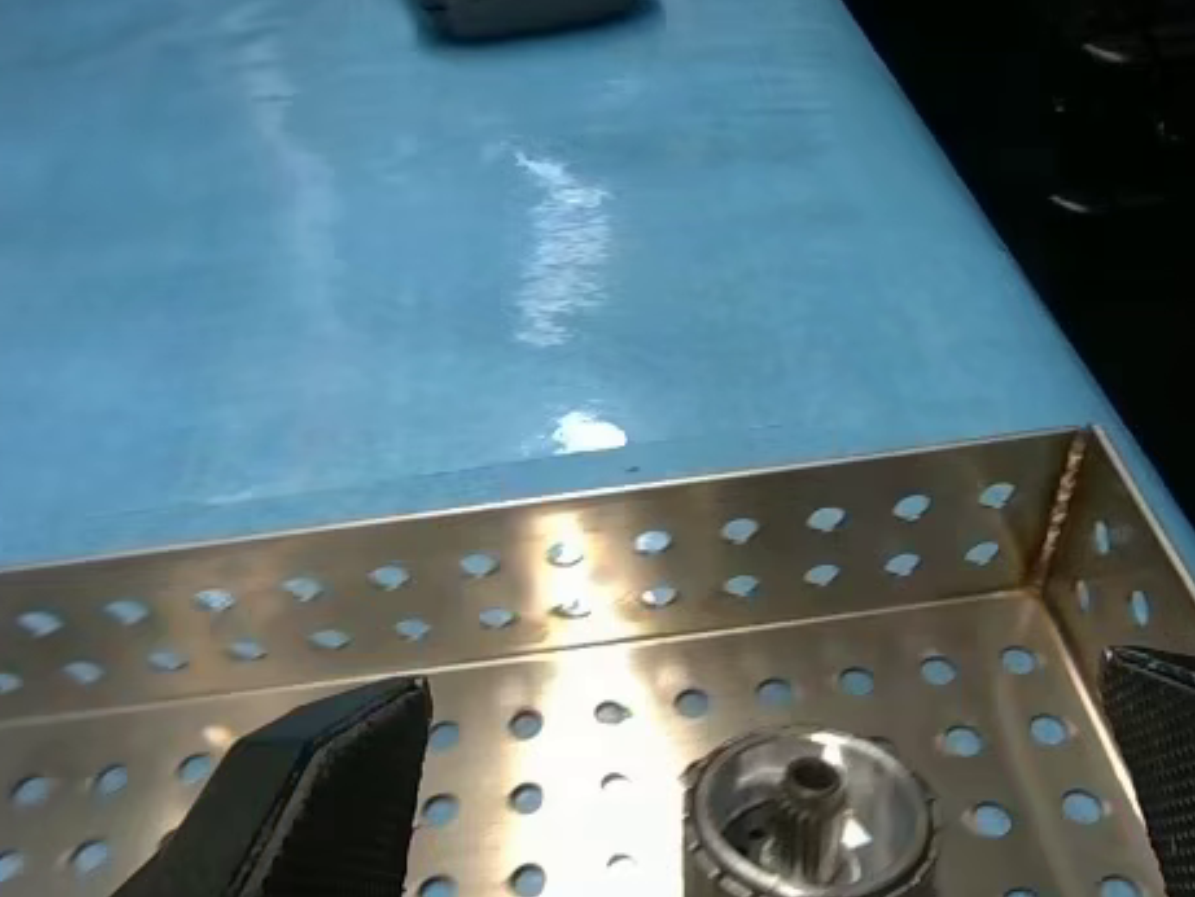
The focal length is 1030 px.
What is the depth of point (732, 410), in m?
0.253
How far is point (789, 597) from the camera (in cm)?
20.3
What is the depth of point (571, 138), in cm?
34.2
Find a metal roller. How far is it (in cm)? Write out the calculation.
Position in the image: (807, 823)
Opposite edges: (685, 872), (934, 872)
Apparent span = 934 − 685 = 249 px
Actual span ≈ 3.6 cm
Distance = focal length × actual span ÷ apparent span = 1030 × 3.6 ÷ 249 = 14.9 cm
